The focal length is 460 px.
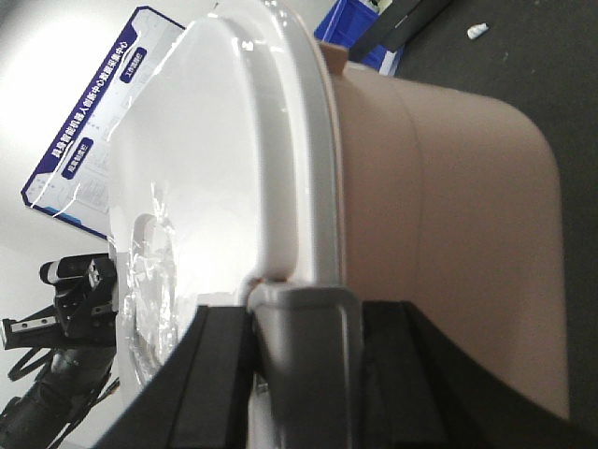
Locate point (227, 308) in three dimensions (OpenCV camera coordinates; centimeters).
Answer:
(-1.6, 2.3, 10.8)

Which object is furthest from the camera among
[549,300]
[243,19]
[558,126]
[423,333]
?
[558,126]

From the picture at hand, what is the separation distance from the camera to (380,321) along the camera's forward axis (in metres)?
0.105

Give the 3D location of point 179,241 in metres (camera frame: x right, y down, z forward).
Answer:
(-0.047, 0.013, 0.189)

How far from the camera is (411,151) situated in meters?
0.128

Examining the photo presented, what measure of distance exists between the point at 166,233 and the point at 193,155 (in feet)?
0.159

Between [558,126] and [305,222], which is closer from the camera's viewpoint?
[305,222]

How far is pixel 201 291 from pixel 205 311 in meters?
0.051

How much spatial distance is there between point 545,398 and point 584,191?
280 mm

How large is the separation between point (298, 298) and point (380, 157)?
43 millimetres

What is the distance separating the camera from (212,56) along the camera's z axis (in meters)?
0.132

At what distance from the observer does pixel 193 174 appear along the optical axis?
0.176m

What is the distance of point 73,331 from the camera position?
16.31 inches

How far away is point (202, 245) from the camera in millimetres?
165

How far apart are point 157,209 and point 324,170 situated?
141 mm

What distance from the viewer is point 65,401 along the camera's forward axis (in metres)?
0.480

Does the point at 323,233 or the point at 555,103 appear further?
the point at 555,103

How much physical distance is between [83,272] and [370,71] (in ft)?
1.273

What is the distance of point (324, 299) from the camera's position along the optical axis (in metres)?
0.099

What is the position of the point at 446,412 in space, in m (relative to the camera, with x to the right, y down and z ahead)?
(0.024, 0.032, 0.075)

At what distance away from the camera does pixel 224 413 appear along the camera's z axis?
0.074 meters

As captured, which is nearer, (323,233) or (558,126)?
(323,233)

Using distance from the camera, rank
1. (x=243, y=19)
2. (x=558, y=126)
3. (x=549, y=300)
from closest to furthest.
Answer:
1. (x=243, y=19)
2. (x=549, y=300)
3. (x=558, y=126)
